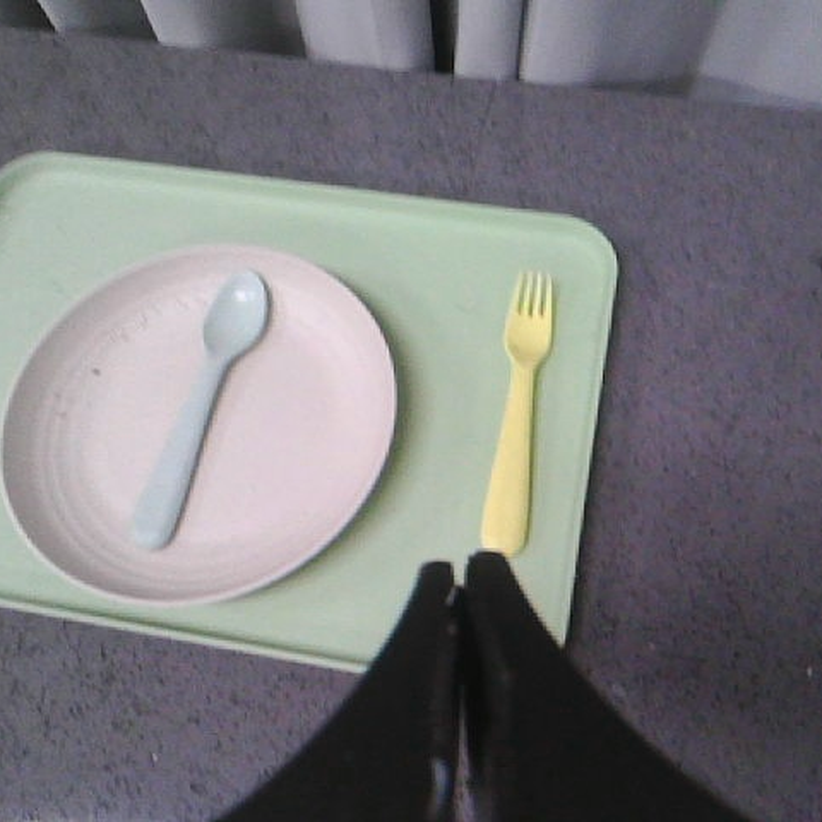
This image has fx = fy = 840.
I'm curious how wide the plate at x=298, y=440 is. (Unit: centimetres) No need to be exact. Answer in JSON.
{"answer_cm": 19}
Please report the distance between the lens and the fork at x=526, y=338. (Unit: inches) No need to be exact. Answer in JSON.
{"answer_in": 18}
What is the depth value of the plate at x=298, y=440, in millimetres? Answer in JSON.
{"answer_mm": 434}
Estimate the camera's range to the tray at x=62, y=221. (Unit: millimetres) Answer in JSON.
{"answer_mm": 502}
